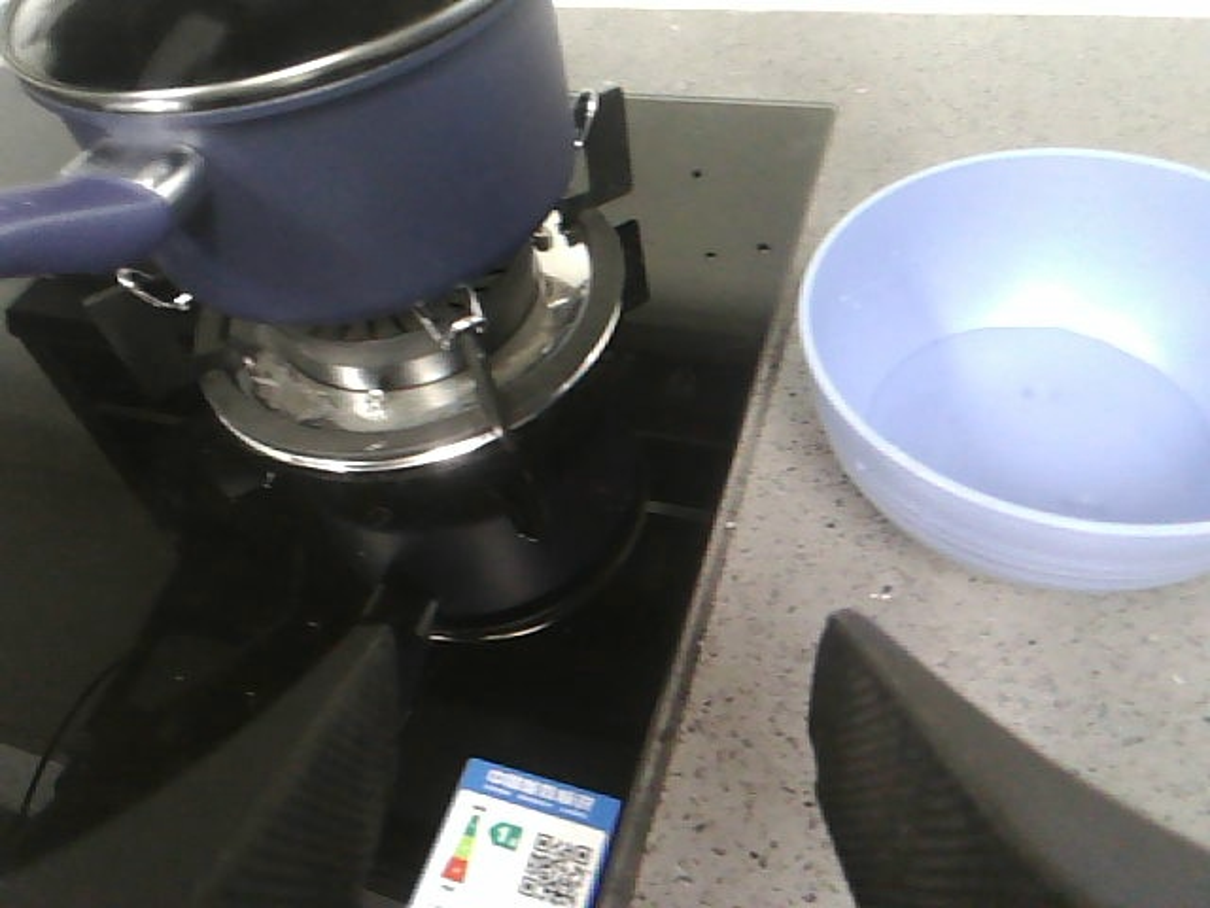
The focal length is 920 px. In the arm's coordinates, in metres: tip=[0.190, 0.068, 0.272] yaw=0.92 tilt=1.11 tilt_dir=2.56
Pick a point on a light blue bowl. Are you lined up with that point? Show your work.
Light blue bowl: pixel (1006, 311)
Spot straight below the gripper: below the image
Error right in the image ≈ 0.125 m
Error up in the image ≈ 0.196 m
Image right, in the arm's axes = (cos(yaw), sin(yaw)) = (cos(0.92), sin(0.92)) = (0.606, 0.796)
Image up, in the arm's axes = (-sin(yaw), cos(yaw)) = (-0.796, 0.606)
Move = error right * image right + error up * image up = 0.125 * (0.606, 0.796) + 0.196 * (-0.796, 0.606) = (-0.080, 0.218) m
New position = tip + move = (0.190, 0.068) + (-0.080, 0.218) = (0.110, 0.286) m
Length of the move = sqrt((-0.080)^2 + 0.218^2) = 0.232 m
Lined up (within 0.02 m)? 0.232 >= 0.02, so no
